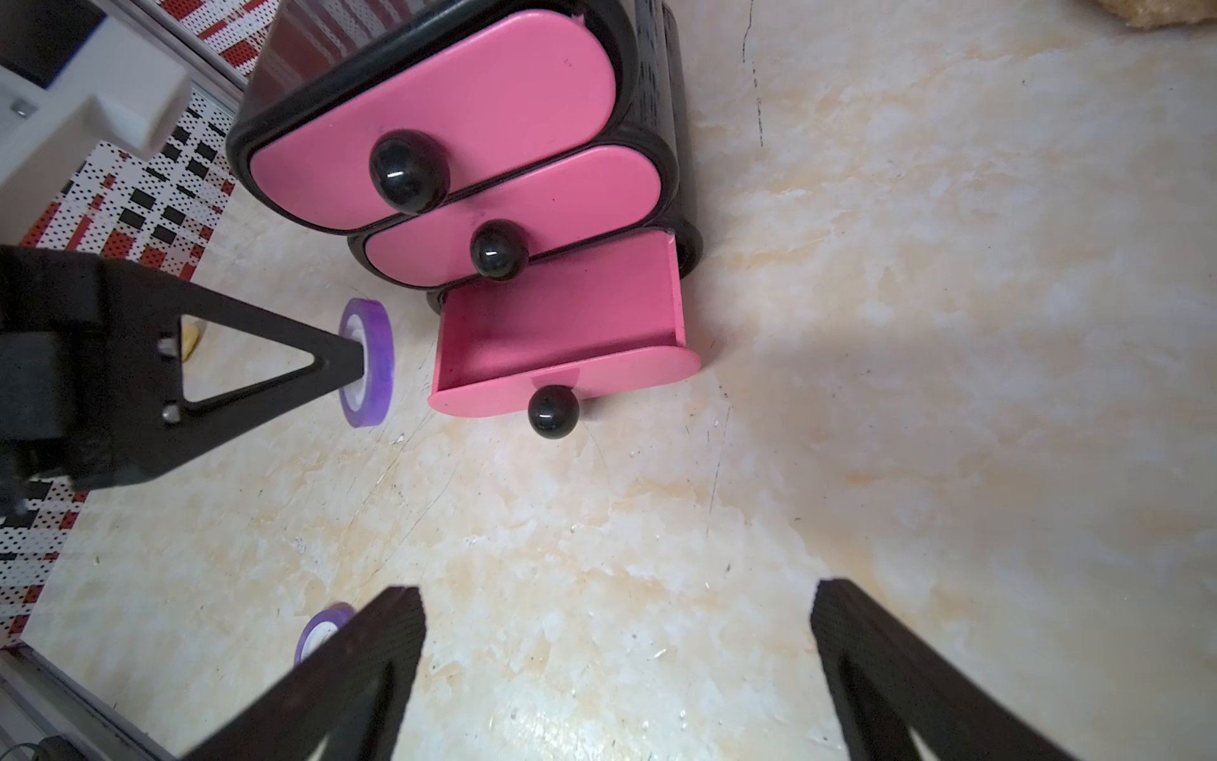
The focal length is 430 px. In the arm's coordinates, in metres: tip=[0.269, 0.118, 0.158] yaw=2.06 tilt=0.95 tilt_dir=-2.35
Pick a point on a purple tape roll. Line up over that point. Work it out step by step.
Purple tape roll: at (365, 397)
Spot straight below the gripper: (725, 599)
Error right in the image ≈ -0.134 m
Error up in the image ≈ 0.078 m
Image right, in the arm's axes = (cos(yaw), sin(yaw)) = (cos(2.06), sin(2.06)) = (-0.470, 0.883)
Image up, in the arm's axes = (-sin(yaw), cos(yaw)) = (-0.883, -0.470)
Move = error right × image right + error up × image up = -0.134 × (-0.470, 0.883) + 0.078 × (-0.883, -0.470) = (-0.006, -0.155) m
Goal = tip + move = (0.269, 0.118) + (-0.006, -0.155) = (0.263, -0.037) m
Distance to move = √((-0.006)² + (-0.155)²) = 0.155 m
Lined up already (within 0.02 m)? 0.155 ≥ 0.02, so no
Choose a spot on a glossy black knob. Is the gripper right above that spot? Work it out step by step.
Glossy black knob: at (407, 165)
Spot straight below the gripper: (725, 599)
Error right in the image ≈ -0.085 m
Error up in the image ≈ 0.151 m
Image right, in the arm's axes = (cos(yaw), sin(yaw)) = (cos(2.06), sin(2.06)) = (-0.470, 0.883)
Image up, in the arm's axes = (-sin(yaw), cos(yaw)) = (-0.883, -0.470)
Move = error right × image right + error up × image up = -0.085 × (-0.470, 0.883) + 0.151 × (-0.883, -0.470) = (-0.093, -0.146) m
Goal = tip + move = (0.269, 0.118) + (-0.093, -0.146) = (0.176, -0.028) m
Distance to move = √((-0.093)² + (-0.146)²) = 0.173 m
Lined up (within 0.02 m)? 0.173 ≥ 0.02, so no
